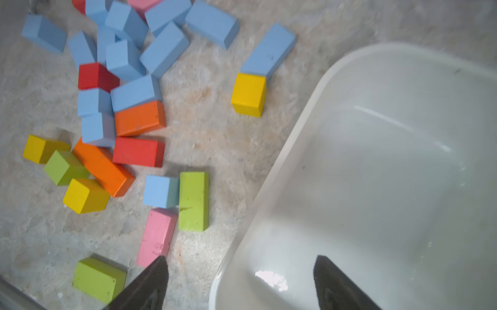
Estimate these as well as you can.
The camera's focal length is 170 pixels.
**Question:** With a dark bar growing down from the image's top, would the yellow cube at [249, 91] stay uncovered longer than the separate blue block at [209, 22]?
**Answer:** yes

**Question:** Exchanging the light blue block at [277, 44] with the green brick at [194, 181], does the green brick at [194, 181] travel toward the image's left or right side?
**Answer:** right

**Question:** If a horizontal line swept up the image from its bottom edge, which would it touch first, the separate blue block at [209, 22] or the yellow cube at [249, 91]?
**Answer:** the yellow cube

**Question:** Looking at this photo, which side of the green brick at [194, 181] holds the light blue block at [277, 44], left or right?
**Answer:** right

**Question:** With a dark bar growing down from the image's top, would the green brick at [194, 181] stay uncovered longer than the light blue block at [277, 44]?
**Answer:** yes

